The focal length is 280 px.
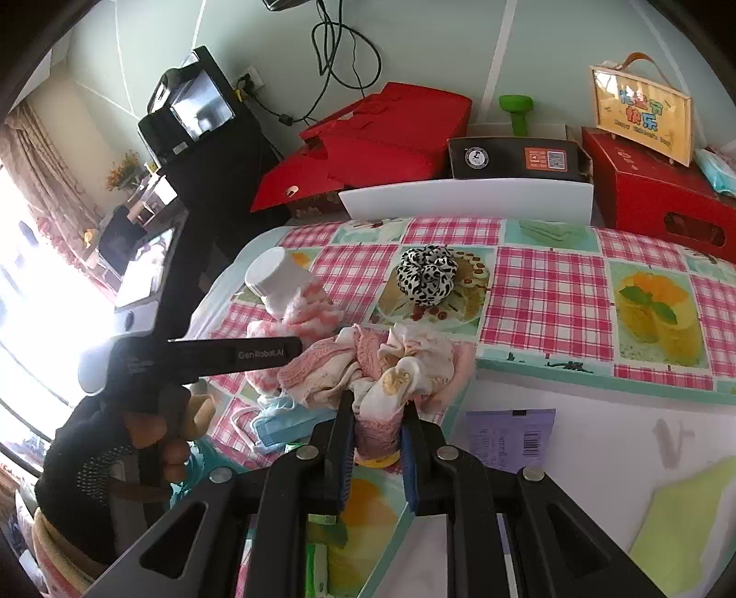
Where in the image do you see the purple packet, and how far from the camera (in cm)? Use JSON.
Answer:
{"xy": [511, 437], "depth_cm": 15.4}

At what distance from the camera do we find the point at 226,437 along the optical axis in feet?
0.874

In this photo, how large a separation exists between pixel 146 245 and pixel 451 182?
360 mm

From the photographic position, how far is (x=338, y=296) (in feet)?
1.090

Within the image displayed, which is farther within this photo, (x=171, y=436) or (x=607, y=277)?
(x=607, y=277)

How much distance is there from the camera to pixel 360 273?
341 mm

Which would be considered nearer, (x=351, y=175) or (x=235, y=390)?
(x=235, y=390)

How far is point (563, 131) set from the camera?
386 millimetres

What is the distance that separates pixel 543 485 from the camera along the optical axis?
5.6 cm

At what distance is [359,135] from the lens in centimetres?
36.6

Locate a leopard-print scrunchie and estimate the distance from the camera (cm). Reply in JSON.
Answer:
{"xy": [426, 273], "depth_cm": 24.2}

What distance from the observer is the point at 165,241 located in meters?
0.124

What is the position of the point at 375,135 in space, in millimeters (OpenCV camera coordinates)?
(4, -290, 363)

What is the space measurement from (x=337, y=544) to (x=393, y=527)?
0.047m

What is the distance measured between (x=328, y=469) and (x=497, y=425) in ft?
0.435

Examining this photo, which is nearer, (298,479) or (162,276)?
(298,479)

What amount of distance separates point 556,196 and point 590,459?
12.05 inches

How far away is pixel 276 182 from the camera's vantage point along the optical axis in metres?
0.589

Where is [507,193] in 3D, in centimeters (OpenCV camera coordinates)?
(17.7, -17.2, 31.4)

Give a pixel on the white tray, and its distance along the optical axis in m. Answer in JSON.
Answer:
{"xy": [598, 423], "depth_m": 0.143}
